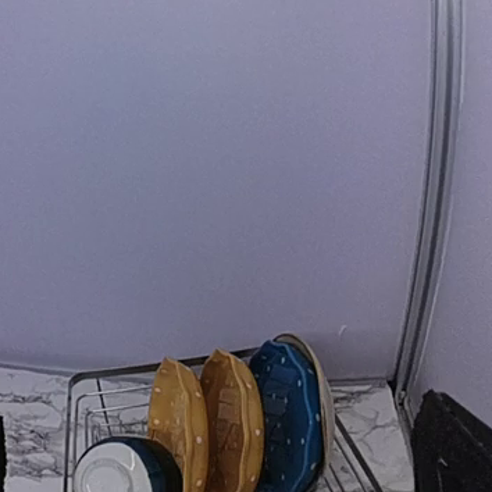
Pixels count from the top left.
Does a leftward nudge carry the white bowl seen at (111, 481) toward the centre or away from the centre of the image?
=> away from the centre
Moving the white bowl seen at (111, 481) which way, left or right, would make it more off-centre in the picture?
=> left
